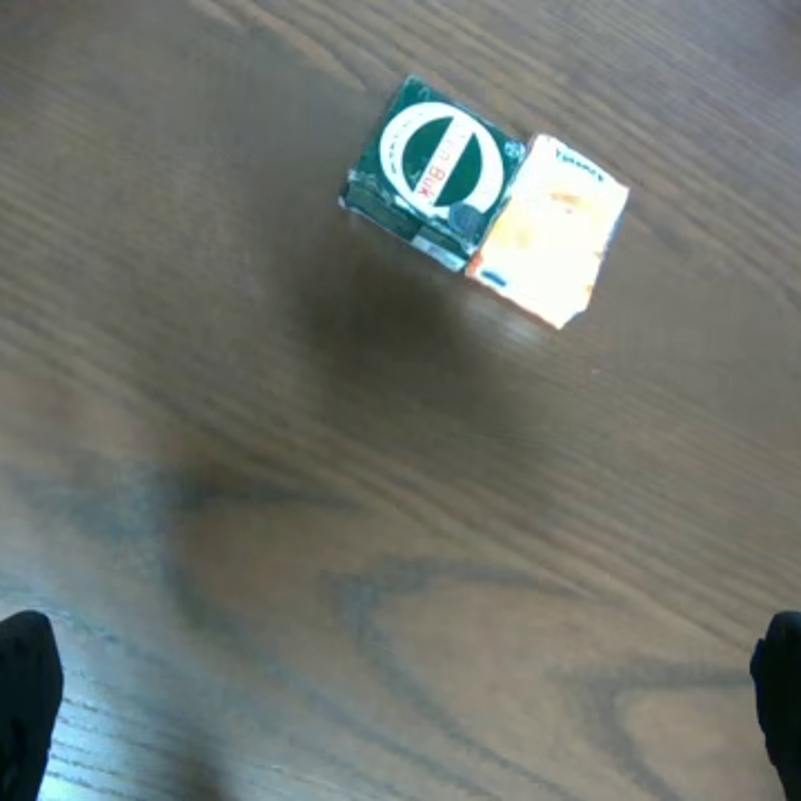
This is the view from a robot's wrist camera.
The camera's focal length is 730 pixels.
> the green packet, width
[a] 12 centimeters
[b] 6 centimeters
b
